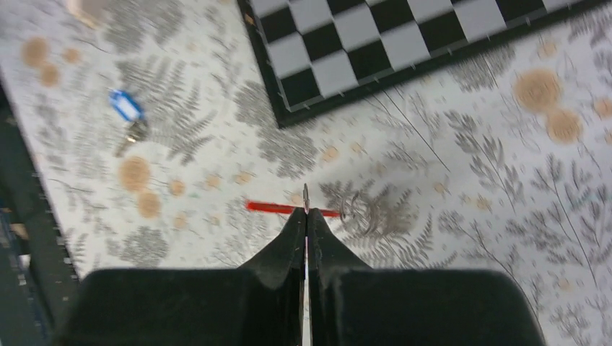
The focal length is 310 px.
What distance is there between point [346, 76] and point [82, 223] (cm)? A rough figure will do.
I get 34cm.
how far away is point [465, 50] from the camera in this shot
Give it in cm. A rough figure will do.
Close to 28cm.
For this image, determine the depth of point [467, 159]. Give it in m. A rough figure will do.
0.30m.
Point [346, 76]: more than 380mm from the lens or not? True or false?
false
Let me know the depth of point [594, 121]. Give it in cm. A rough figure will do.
28cm.
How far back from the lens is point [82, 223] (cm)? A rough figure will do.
Roughly 36cm from the viewpoint.
